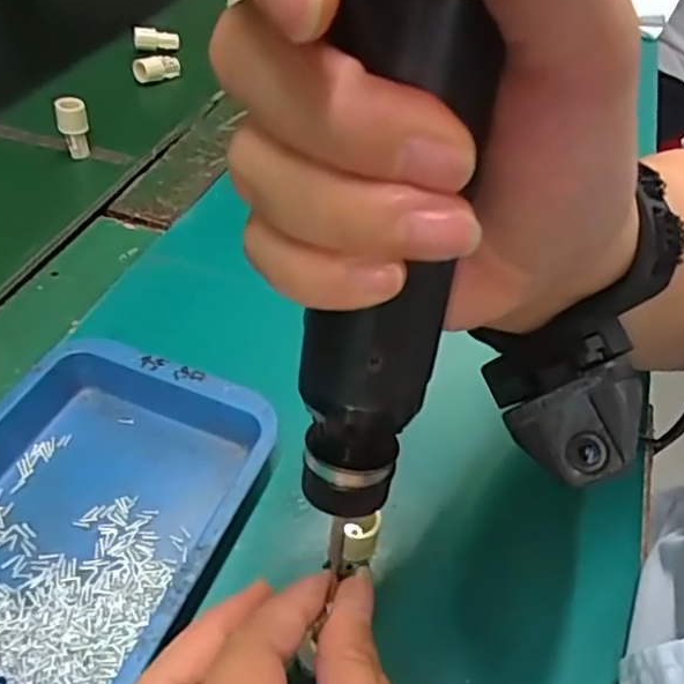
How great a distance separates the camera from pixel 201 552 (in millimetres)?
258

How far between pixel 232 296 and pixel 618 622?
26.2cm

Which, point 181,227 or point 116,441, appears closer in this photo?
point 116,441

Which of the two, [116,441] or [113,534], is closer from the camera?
[113,534]

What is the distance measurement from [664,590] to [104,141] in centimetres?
56.4

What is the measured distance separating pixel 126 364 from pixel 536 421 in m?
0.210

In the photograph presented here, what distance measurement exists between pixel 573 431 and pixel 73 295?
0.303 metres

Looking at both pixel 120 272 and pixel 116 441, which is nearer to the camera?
pixel 116 441

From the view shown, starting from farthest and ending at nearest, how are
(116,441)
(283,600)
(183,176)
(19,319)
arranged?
1. (183,176)
2. (19,319)
3. (116,441)
4. (283,600)

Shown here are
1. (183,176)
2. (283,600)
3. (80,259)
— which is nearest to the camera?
(283,600)

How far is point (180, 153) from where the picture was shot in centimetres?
49.2

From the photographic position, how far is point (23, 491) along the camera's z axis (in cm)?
29.3

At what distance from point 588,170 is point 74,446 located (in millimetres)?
263

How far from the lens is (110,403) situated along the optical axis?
1.083 feet

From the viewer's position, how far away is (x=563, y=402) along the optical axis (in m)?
0.174

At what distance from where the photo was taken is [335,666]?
0.621 ft

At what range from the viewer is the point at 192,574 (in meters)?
0.252

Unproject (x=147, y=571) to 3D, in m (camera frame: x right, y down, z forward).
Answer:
(-0.079, 0.093, 0.271)

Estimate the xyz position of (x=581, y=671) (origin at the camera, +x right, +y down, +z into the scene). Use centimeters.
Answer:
(9.7, 13.4, 26.4)

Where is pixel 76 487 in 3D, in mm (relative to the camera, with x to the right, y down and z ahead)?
(-117, 64, 295)

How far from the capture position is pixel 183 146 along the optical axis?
0.496 metres

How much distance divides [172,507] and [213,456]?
3.1cm

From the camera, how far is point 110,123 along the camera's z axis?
59.5cm
